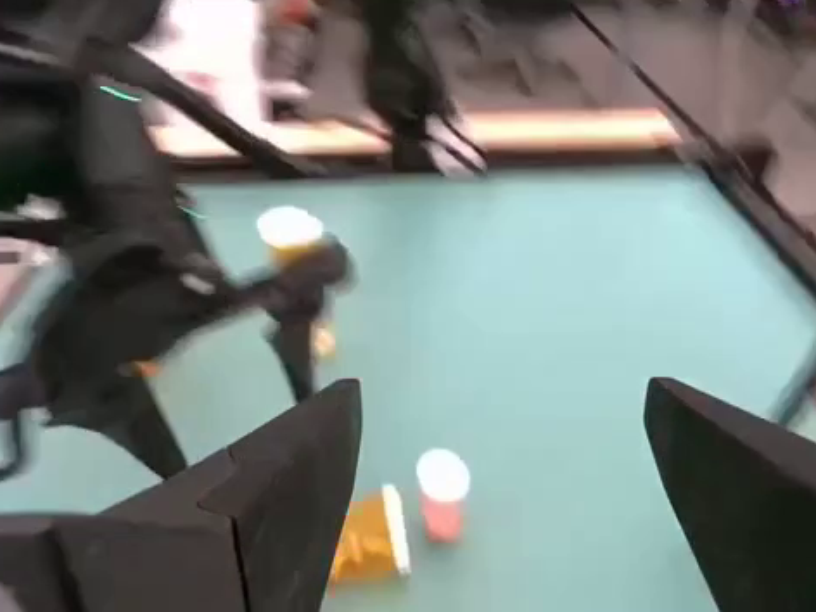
Need depth of the white cap at column 439, row 467 from the camera. No need to be exact.
Close to 31 cm.
What width must the gripper clear to close on the white cap at column 439, row 467? No need to be exact.
About 3 cm, judging by the image.
